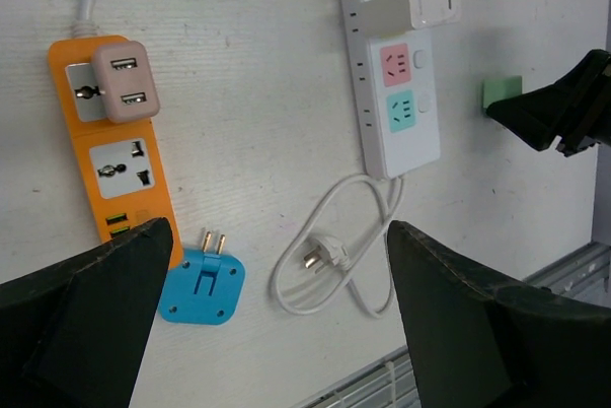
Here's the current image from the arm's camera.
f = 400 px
Prompt: Consider two statements: the white power strip at (393, 79) is to the right of the plug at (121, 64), and the white power strip at (393, 79) is to the left of the plug. Which statement holds, the second claim or the first claim?
Response: The first claim.

Prompt: If a banner gradually covered the image from the top down, which of the plug or the orange power strip at (119, 155) would be hidden first?
Response: The plug.

Prompt: In an unmirrored copy of the camera image, which side of the white power strip at (393, 79) would the plug appear on: right or left?
Response: Left.

Prompt: Leaving out the nearer of the plug and the white power strip at (393, 79) to the camera, is the white power strip at (393, 79) the one left?
Response: Yes.

Prompt: Would the white power strip at (393, 79) lead if the plug and the white power strip at (393, 79) got reeled in toward the camera together?
Response: No.

